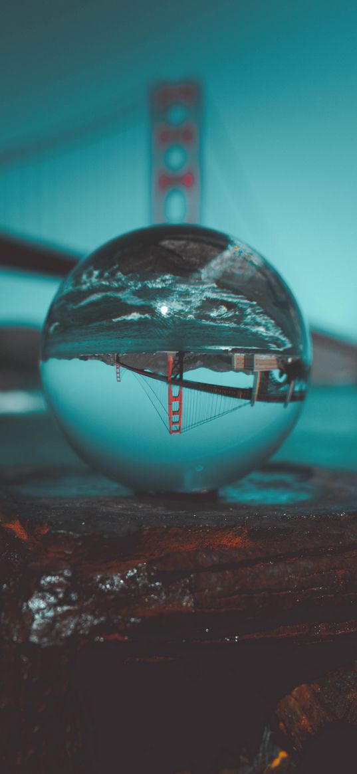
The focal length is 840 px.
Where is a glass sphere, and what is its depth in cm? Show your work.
Position in the image: (176, 359)
Edges: (78, 264), (271, 452)
Span in pixels = sqrt((271 - 78)^2 + (452 - 264)^2) = 269 px
Real span ≈ 8.0 cm
Depth = focal length * real span / span in pixels = 840 * 8.0 / 269 = 25.0 cm
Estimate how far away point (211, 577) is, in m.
0.214
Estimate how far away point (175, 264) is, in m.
0.250
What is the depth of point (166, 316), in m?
0.239
